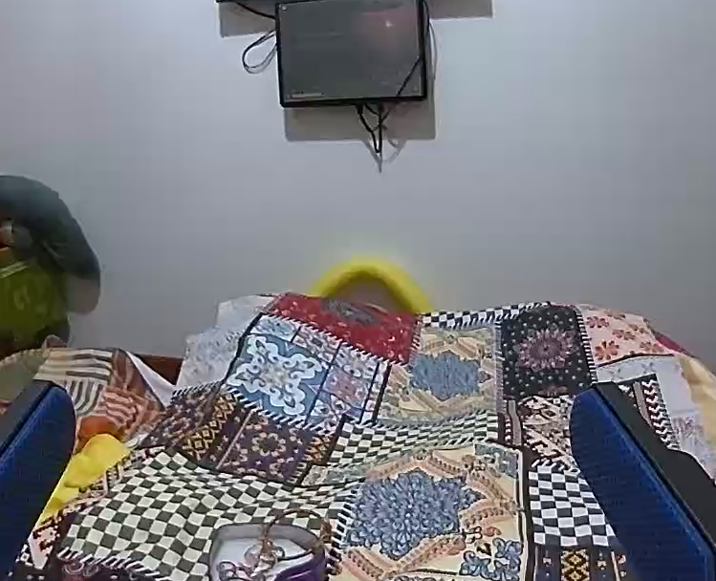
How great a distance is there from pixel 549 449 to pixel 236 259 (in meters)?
1.286

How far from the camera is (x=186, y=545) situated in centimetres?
51.2

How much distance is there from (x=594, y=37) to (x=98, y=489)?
150.1 centimetres

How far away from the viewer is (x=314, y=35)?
56.88 inches

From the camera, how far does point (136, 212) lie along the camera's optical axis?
1761 mm

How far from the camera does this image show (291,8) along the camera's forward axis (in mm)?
1432

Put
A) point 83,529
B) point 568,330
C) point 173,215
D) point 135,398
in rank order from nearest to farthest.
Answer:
point 83,529 → point 568,330 → point 135,398 → point 173,215

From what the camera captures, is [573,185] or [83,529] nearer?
[83,529]

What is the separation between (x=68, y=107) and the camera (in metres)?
1.694

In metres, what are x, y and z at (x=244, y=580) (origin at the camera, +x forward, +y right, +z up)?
(0.435, -0.088, -0.239)

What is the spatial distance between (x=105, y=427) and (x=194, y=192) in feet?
2.829

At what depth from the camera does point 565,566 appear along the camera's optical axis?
0.439 m

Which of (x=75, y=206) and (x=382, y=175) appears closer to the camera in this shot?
(x=382, y=175)

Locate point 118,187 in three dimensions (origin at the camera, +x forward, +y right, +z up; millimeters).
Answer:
(1747, -760, 316)

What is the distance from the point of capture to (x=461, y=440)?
66.0 centimetres

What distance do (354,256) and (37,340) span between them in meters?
1.066

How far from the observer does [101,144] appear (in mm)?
1712

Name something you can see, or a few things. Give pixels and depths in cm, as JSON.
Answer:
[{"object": "jewelry", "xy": [255, 558], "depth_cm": 47.0}]
